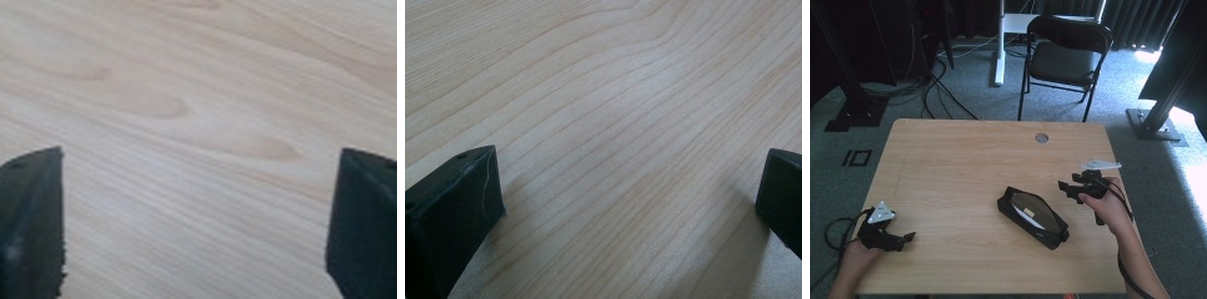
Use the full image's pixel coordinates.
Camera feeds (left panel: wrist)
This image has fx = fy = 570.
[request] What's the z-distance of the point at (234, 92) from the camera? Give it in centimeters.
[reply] 25.0 cm
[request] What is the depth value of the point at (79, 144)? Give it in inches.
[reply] 9.3 in
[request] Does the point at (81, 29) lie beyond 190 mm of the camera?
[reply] Yes
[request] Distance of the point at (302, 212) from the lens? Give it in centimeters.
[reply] 21.6 cm
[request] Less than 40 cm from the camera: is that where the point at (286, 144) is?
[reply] Yes
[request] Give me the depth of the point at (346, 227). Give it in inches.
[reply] 4.2 in
